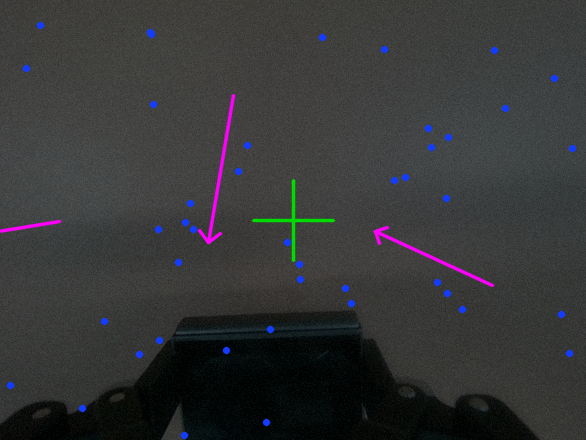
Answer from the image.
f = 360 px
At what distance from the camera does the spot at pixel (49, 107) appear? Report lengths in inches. roughly 8.4 inches
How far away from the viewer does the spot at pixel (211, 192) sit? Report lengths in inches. roughly 8.6 inches
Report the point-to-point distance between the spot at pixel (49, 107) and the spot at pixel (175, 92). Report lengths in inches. roughly 3.1 inches
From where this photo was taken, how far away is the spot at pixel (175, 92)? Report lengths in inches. roughly 8.4 inches
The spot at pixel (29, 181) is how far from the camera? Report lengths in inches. roughly 8.6 inches
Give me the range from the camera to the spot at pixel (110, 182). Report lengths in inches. roughly 8.5 inches
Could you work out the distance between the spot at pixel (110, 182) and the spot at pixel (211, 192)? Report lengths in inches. roughly 2.5 inches
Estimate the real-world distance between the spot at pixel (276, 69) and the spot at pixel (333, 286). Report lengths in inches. roughly 5.4 inches
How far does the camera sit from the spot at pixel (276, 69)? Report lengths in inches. roughly 8.4 inches
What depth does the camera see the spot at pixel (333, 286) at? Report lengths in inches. roughly 8.7 inches
